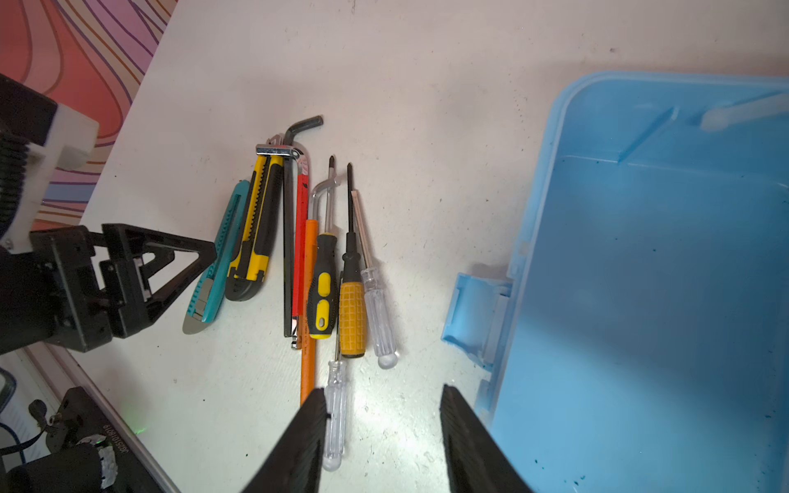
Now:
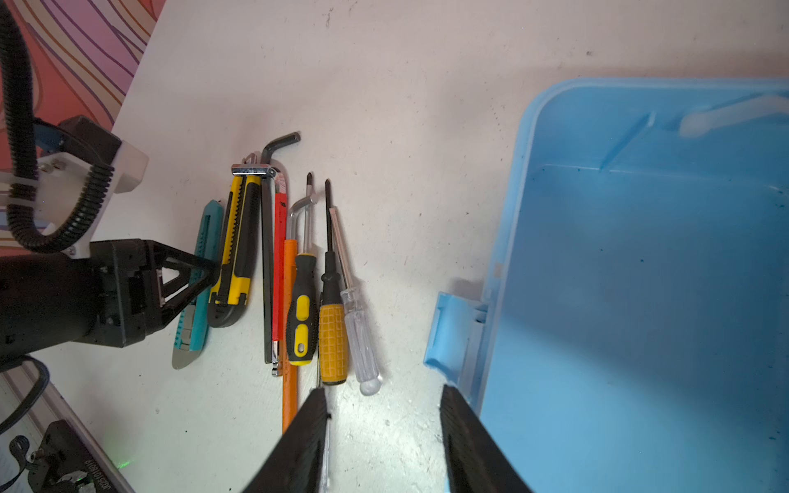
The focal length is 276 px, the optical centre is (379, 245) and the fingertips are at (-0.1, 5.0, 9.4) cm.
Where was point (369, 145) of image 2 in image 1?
[391, 131]
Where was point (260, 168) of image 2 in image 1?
[284, 149]
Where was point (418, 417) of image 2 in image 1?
[433, 391]
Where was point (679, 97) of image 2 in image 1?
[702, 93]
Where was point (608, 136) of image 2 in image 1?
[630, 129]
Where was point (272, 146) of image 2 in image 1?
[295, 128]
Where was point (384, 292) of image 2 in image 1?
[403, 273]
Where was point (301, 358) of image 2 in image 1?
[322, 332]
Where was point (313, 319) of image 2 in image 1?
[334, 295]
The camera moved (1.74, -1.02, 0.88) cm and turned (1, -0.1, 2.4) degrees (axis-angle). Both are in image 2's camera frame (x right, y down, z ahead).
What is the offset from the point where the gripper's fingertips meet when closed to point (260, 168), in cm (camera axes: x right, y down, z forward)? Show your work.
Match in image 1: (284, 149)
Lens distortion: small
Without the rotation = (284, 149) rotated by (-1, 0.1, -2.4) degrees = (281, 158)
Disparity in x = 281 - 260 = 21 px
Pixels from centre = 281 - 379 = -98 px
Depth = (focal length * move right - pixels from centre * move ahead) / disparity = (276 * 1.74 - (-98) * 0.88) / 21 = (480.24 - (-86.24)) / 21 = 566.48 / 21 = 27.0 cm
Right of the camera ~ -11.6 cm
Down from the camera ~ -7.0 cm
Offset = (right, down, depth) - fingertips = (-11.6, -7.0, 27.0) - (-0.1, 5.0, 9.4) = (-11.5, -12.0, 17.6) cm
Between the fingers? no
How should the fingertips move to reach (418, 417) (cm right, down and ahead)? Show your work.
Match in image 1: (433, 391)
Lens distortion: small
Without the rotation = (433, 391) rotated by (-1, 0.1, -2.4) degrees = (440, 395)
Disparity in x = 440 - 418 = 22 px
Pixels from centre = 440 - 379 = 61 px
Depth = (focal length * move right - pixels from centre * move ahead) / disparity = (276 * 1.74 - 61 * 0.88) / 22 = (480.24 - 53.68) / 22 = 426.56 / 22 = 19.4 cm
Right of the camera ~ 2.8 cm
Down from the camera ~ 11.4 cm
Offset = (right, down, depth) - fingertips = (2.8, 11.4, 19.4) - (-0.1, 5.0, 9.4) = (2.9, 6.4, 10.0) cm
Between the fingers? no
